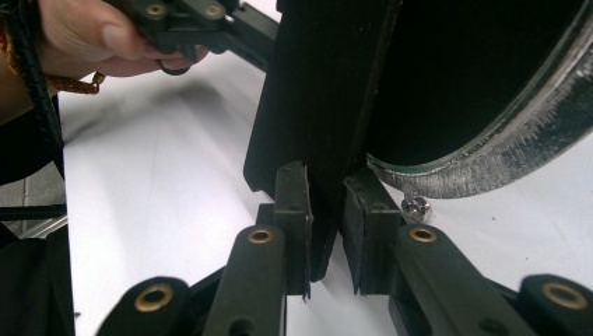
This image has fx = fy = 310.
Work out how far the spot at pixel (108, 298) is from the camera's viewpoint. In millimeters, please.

148 millimeters

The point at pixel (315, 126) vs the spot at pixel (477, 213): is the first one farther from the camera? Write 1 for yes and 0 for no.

0

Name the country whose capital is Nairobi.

Nairobi is the capital of Kenya.

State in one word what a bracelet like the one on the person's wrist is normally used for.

Adornment

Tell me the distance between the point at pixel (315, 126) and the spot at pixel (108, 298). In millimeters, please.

136 millimeters

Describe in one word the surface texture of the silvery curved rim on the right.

Streaked

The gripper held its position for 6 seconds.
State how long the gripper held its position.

6 seconds

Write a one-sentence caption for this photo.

A black gripper closes on a flat black piece beside a round object with a silvery rim, while a hand holds another tool nearby.

